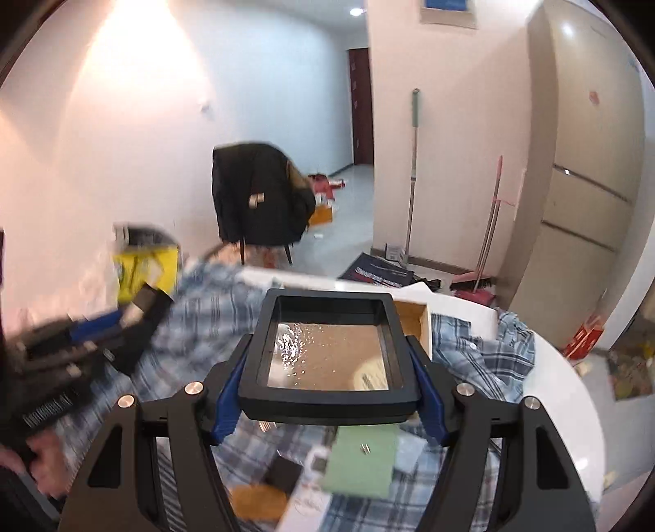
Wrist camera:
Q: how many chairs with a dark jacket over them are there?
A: just one
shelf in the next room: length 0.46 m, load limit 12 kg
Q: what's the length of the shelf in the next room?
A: the shelf is 0.46 m long.
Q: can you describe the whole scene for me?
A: a gripper holds a black rectangular frame over a white table covered with a plaid cloth and small items like a green card. behind it there's a chair with a dark jacket on it, some long-handled cleaning tools against a white wall, and a tall beige cabinet or fridge on the right. a hand shows at the left edge next to another black device.
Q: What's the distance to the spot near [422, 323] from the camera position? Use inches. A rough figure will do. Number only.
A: 14
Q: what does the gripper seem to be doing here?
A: it seems to be holding a black rectangular frame or tray up over a cluttered table.
